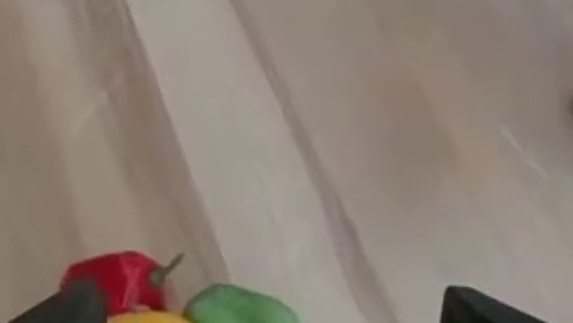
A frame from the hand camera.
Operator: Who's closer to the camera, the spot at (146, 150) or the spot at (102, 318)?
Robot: spot at (102, 318)
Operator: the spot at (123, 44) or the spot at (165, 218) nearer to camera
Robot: spot at (165, 218)
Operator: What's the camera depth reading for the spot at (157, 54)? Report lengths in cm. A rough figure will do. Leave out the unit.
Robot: 26
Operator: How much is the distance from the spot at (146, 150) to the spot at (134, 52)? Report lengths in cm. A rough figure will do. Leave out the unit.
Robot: 5
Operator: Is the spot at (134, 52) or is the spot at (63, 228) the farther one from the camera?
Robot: spot at (134, 52)
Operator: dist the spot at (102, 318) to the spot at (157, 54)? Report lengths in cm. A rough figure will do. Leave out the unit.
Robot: 18
